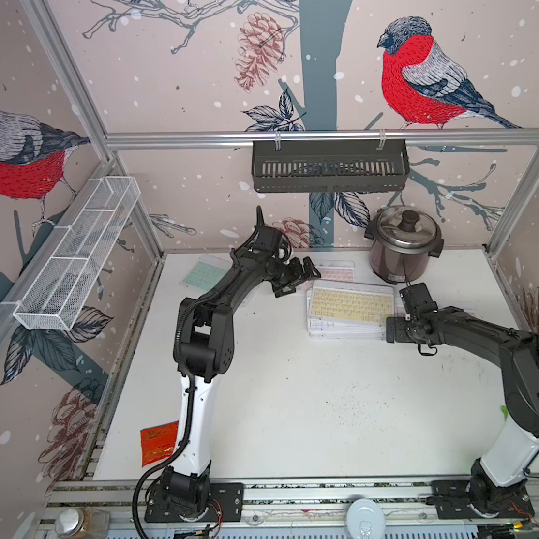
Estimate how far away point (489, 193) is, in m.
1.097
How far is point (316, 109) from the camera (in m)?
0.924
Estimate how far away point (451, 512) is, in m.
0.732
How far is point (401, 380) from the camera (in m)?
0.925
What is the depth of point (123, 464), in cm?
80.5
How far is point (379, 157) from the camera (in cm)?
94.5
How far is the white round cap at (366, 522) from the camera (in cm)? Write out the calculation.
Actual size ≈ 7.7 cm
Endpoints: (346, 522), (386, 522)
Apparent size = 386 − 346 = 40 px
Focal length ≈ 350 px
Depth = focal length × actual size ÷ apparent size = 350 × 7.7 ÷ 40 = 67.4 cm
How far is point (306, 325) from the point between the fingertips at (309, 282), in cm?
12.2
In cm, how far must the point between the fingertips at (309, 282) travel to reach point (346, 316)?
14.5
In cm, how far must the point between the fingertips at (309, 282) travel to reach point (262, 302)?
18.3
